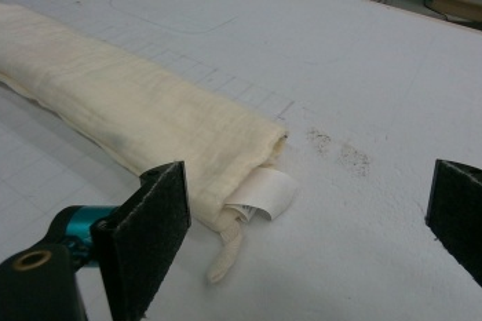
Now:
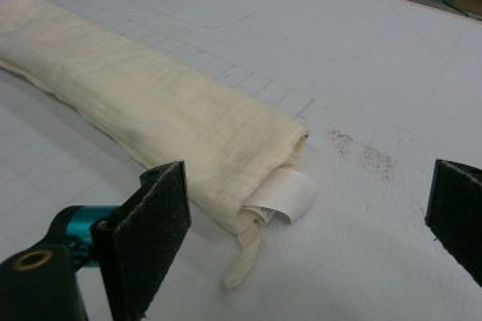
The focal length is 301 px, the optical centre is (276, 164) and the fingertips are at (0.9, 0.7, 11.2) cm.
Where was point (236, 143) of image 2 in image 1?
[217, 145]
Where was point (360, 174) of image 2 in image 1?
[337, 171]
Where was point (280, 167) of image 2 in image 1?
[260, 167]
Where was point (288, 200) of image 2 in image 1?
[268, 198]
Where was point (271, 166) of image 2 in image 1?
[251, 165]
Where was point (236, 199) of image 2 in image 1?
[217, 197]
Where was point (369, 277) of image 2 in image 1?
[346, 268]
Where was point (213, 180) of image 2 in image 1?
[195, 181]
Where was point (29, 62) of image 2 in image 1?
[12, 68]
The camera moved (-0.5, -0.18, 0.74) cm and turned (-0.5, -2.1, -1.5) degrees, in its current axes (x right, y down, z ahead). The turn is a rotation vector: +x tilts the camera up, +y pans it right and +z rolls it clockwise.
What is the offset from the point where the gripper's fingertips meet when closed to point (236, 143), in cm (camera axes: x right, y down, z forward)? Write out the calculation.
Same point in image 1: (217, 145)
Lens distortion: small
With the camera's turn undone = (217, 145) rotated by (0.5, 2.1, 1.5) degrees = (229, 141)
Parallax in x = 229 - 236 = -7 px, too small to triangulate
Estimated depth ~ 16.9 cm
Right of the camera = (x - centre x) * depth / focal length = (236 - 276) * 16.9 / 301 = -2.2 cm
Down from the camera = (y - centre y) * depth / focal length = (143 - 164) * 16.9 / 301 = -1.2 cm
From the fingertips = (right, down, depth) - fingertips = (-2.2, -1.2, 16.9) - (0.9, 0.7, 11.2) = (-3.1, -1.9, 5.7) cm
Between the fingers? no
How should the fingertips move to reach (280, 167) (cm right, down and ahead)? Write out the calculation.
Same point in image 1: (260, 167)
Lens distortion: small
With the camera's turn undone = (260, 167) rotated by (0.5, 2.1, 1.5) degrees = (271, 164)
Parallax in x = 271 - 280 = -9 px, too small to triangulate
Estimated depth ~ 16.9 cm
Right of the camera = (x - centre x) * depth / focal length = (280 - 276) * 16.9 / 301 = 0.2 cm
Down from the camera = (y - centre y) * depth / focal length = (167 - 164) * 16.9 / 301 = 0.2 cm
From the fingertips = (right, down, depth) - fingertips = (0.2, 0.2, 16.9) - (0.9, 0.7, 11.2) = (-0.7, -0.5, 5.7) cm
Between the fingers? no
